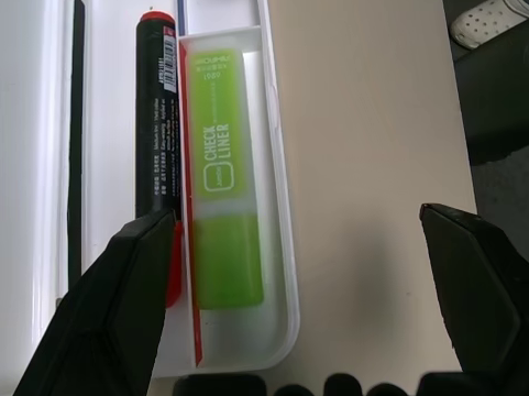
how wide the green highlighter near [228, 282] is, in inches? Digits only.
0.9
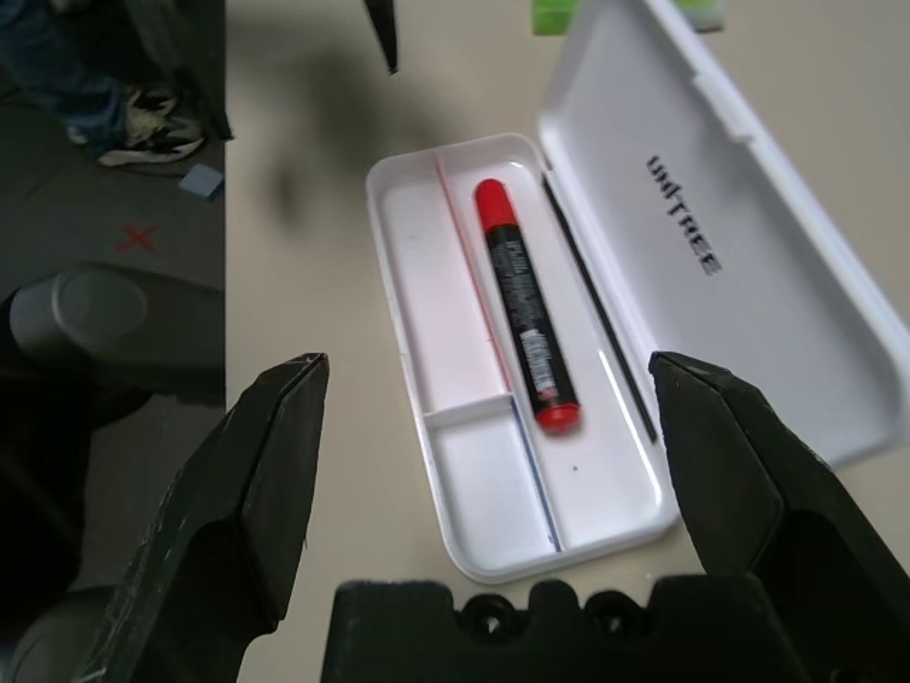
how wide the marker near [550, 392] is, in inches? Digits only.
0.6
